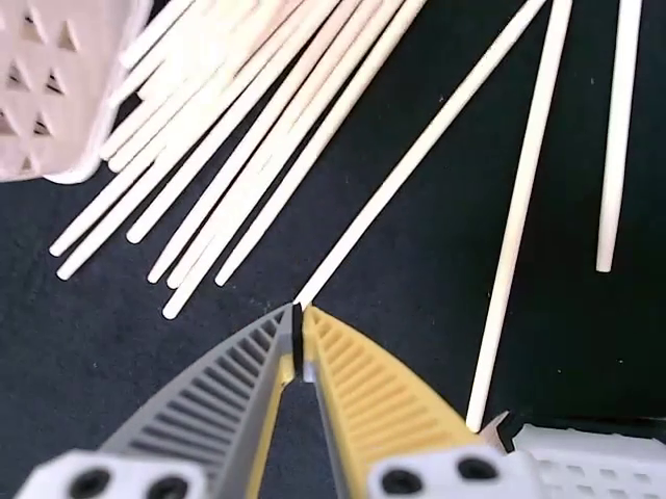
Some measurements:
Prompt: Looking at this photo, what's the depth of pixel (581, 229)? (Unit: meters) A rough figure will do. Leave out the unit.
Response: 0.17

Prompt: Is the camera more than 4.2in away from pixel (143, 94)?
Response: Yes.

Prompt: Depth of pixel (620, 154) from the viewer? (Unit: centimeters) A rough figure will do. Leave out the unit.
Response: 16

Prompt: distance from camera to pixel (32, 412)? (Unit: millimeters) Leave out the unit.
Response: 239

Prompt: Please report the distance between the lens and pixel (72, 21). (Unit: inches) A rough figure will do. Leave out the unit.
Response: 6

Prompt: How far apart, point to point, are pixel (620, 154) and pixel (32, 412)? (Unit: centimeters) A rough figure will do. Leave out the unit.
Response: 28

